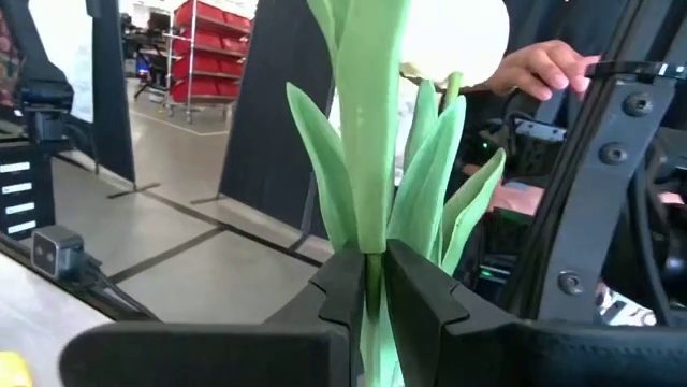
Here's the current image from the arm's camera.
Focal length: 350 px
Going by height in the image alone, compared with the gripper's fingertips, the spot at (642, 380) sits lower.
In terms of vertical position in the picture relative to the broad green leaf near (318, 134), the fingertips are further down.
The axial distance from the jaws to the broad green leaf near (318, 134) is 0.6 in.
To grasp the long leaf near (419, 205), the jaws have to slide right.
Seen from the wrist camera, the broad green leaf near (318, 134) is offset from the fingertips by 0.7 in to the left.
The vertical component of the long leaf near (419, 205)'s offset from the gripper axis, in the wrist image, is 0.6 in up.
